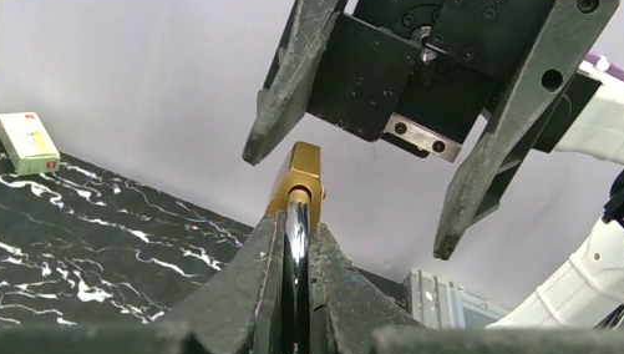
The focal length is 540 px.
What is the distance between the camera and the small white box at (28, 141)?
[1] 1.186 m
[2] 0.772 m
2
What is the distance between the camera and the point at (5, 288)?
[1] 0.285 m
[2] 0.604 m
2
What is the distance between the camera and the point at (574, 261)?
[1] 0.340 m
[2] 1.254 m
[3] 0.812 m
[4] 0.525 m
4
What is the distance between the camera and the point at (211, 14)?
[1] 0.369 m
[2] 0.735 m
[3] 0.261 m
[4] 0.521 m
2
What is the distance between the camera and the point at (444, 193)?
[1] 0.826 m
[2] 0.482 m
1
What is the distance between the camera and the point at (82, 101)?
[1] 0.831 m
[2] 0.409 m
1
